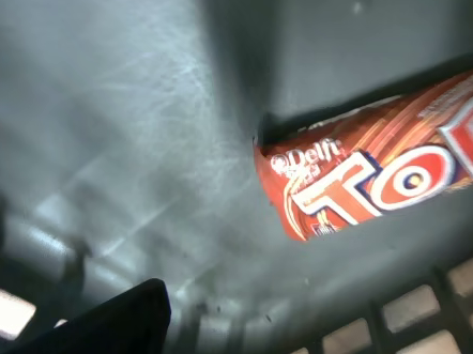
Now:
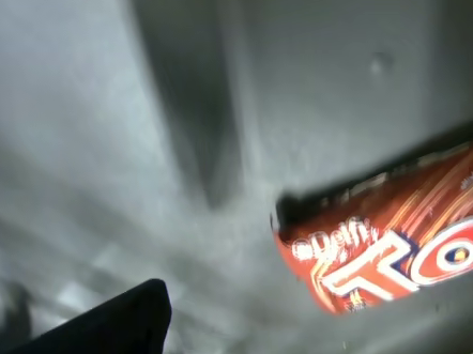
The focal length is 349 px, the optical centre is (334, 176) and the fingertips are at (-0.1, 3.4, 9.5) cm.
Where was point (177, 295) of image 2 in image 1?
[155, 215]
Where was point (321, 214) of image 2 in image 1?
[298, 135]
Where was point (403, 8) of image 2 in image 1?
out of view
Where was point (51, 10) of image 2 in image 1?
out of view
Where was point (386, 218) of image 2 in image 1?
[355, 140]
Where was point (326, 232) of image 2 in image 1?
[302, 150]
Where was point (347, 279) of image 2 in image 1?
[316, 198]
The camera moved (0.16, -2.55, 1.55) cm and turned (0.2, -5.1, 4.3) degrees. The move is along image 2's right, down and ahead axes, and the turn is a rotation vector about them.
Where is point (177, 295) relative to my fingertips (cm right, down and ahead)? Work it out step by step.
In image 1: (155, 215)
Lens distortion: small
With the camera's turn undone = (155, 215) rotated by (-0.2, 5.1, -4.3) degrees = (196, 226)
Parallax in y = 226 - 295 = -69 px
Pixels from centre = 226 - 176 = 50 px
Depth = (focal length × move down - pixels from centre × move ahead) / parallax = (349 × (-2.55) - 50 × 1.55) / (-69) = (-889.95 - 77.5) / (-69) = -967.45 / (-69) = 14.0 cm
Right of the camera = (x - centre x) × depth / focal length = (177 - 334) × 14.0 / 349 = -6.3 cm
Down from the camera = (y - centre y) × depth / focal length = (295 - 176) × 14.0 / 349 = 4.8 cm
Offset = (right, down, depth) - fingertips = (-6.3, 4.8, 14.0) - (-0.1, 3.4, 9.5) = (-6.2, 1.4, 4.5) cm
If I closed now, would that point be between the fingertips? no
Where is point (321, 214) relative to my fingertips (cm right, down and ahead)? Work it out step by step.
In image 1: (298, 135)
Lens distortion: small
With the camera's turn undone = (298, 135) rotated by (-0.2, 5.1, -4.3) degrees = (326, 138)
Parallax in y = 138 - 214 = -76 px
Pixels from centre = 138 - 176 = -38 px
Depth = (focal length × move down - pixels from centre × move ahead) / parallax = (349 × (-2.55) - (-38) × 1.55) / (-76) = (-889.95 - (-58.9)) / (-76) = -831.05 / (-76) = 10.9 cm
Right of the camera = (x - centre x) × depth / focal length = (321 - 334) × 10.9 / 349 = -0.4 cm
Down from the camera = (y - centre y) × depth / focal length = (214 - 176) × 10.9 / 349 = 1.2 cm
Offset = (right, down, depth) - fingertips = (-0.4, 1.2, 10.9) - (-0.1, 3.4, 9.5) = (-0.3, -2.2, 1.4) cm
If I closed now, would that point be between the fingertips? no
